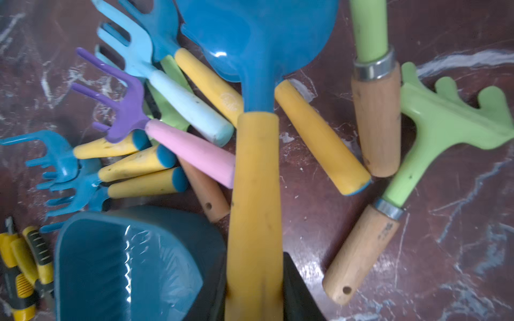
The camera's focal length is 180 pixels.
Query: If a box is put right beside the pink handle at pixel (202, 154) on its right-hand side in the picture, is it horizontally closer to the wooden handle at pixel (373, 231) than the pink handle at pixel (202, 154) is?
a) yes
b) no
Result: a
Query: If a tool sweeps the wooden handle at pixel (373, 231) leftward in the camera image, does the wooden handle at pixel (373, 231) get closer to the pink handle at pixel (202, 154)?
a) yes
b) no
Result: a
